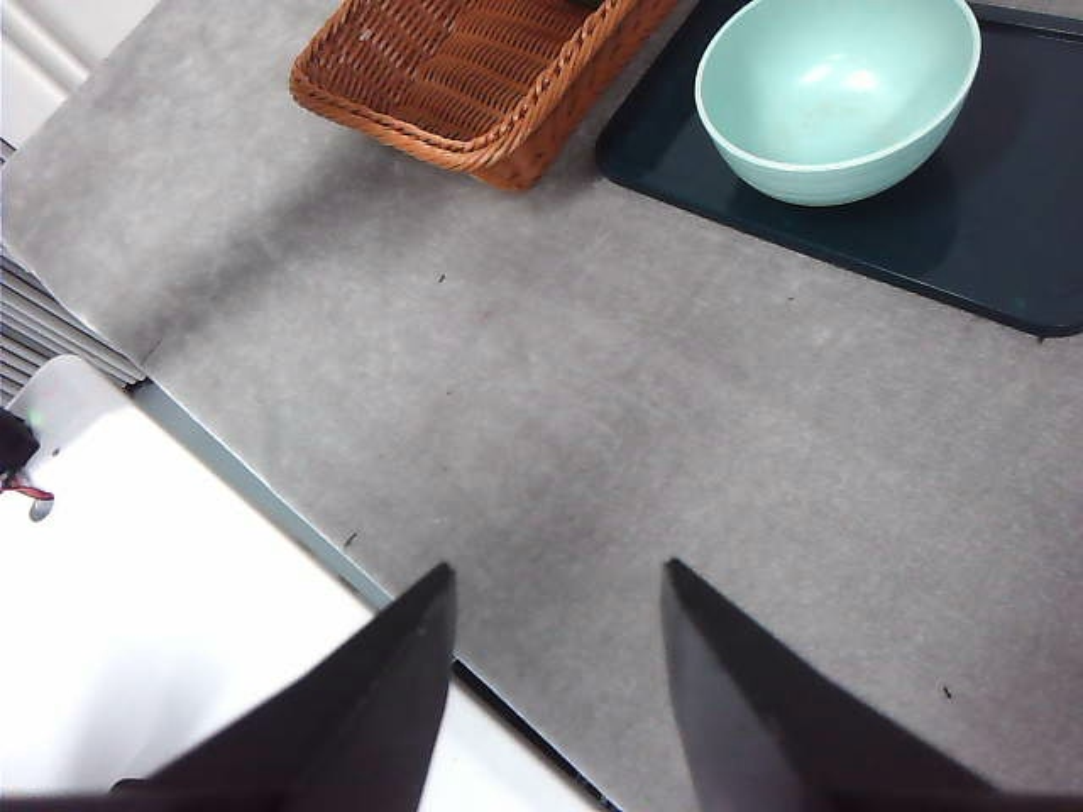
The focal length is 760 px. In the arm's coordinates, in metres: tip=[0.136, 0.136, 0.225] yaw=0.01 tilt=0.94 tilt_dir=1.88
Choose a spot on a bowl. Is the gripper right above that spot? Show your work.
Bowl: at (838, 93)
Where the gripper would land: (758, 731)
Error right in the image ≈ 0.080 m
Error up in the image ≈ 0.297 m
Image right, in the arm's axes = (cos(yaw), sin(yaw)) = (cos(0.01), sin(0.01)) = (1.000, 0.010)
Image up, in the arm's axes = (-sin(yaw), cos(yaw)) = (-0.010, 1.000)
Move = error right · image right + error up · image up = 0.080 · (1.000, 0.010) + 0.297 · (-0.010, 1.000) = (0.077, 0.298) m
Goal = tip + move = (0.136, 0.136) + (0.077, 0.298) = (0.213, 0.434) m
Distance to move = √(0.077² + 0.298²) = 0.308 m
Lined up (within 0.02 m)? 0.308 ≥ 0.02, so no
